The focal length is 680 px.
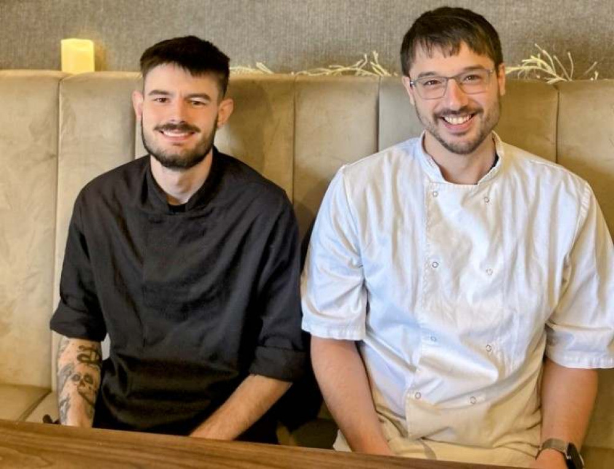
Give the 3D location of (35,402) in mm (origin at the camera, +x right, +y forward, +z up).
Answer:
(-666, 1681, -412)

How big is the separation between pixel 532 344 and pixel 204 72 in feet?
2.90

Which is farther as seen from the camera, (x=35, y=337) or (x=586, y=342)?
(x=35, y=337)

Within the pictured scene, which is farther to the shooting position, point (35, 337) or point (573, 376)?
point (35, 337)

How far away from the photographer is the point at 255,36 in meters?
1.85

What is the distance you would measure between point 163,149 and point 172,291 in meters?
0.30

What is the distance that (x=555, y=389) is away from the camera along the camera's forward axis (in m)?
1.40

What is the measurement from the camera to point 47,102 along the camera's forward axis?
1693 millimetres

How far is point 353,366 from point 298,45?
0.89 m

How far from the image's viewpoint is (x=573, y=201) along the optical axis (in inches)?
53.4

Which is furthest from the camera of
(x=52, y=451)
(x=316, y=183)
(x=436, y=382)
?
(x=316, y=183)

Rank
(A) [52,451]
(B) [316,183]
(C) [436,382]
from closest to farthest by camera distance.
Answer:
(A) [52,451] < (C) [436,382] < (B) [316,183]

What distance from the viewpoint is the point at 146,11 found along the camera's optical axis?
1889mm

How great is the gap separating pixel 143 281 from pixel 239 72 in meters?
0.67

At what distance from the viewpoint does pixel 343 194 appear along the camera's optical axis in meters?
1.42

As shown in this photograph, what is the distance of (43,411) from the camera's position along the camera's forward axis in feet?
5.38

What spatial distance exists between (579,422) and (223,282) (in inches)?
30.6

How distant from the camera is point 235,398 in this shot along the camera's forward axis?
1443mm

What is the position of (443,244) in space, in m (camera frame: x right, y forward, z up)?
(0.27, 1.36, -0.02)

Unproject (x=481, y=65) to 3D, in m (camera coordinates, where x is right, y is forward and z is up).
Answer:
(0.34, 1.33, 0.33)

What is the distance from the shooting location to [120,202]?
152 centimetres

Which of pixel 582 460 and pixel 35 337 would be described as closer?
pixel 582 460

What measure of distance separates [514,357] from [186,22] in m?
1.22
